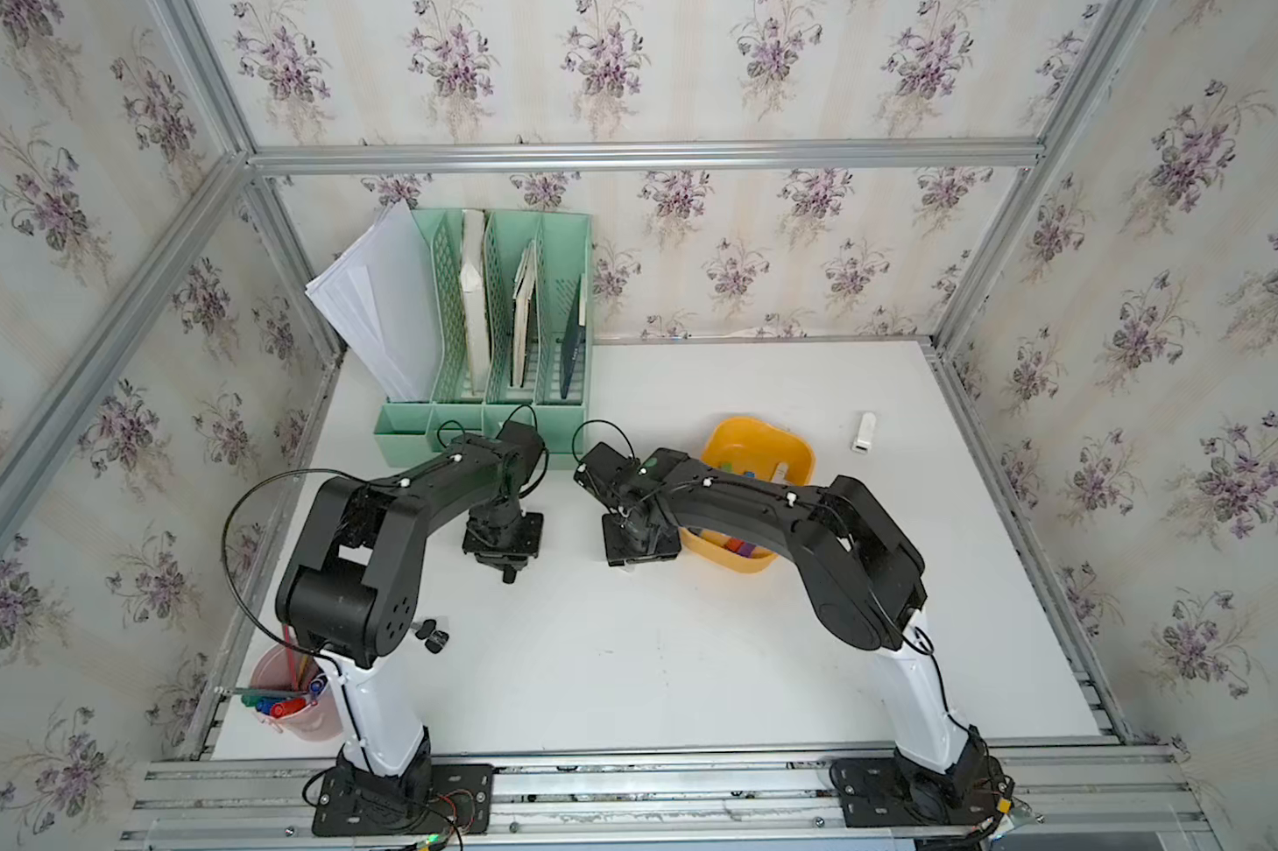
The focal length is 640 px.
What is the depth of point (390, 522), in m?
0.51
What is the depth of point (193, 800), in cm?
75.5
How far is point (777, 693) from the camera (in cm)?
82.8
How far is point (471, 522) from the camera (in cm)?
87.5
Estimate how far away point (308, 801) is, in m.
0.74
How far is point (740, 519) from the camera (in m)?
0.61
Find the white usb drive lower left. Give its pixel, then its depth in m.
(506, 643), 1.026 m
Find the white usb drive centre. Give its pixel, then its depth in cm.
(609, 581), 92.4 cm
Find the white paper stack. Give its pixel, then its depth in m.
(384, 296), 0.965 m
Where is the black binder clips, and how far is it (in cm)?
(436, 643), 85.8 cm
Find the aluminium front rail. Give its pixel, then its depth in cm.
(588, 805), 75.5 cm
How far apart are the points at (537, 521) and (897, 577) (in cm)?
47.7
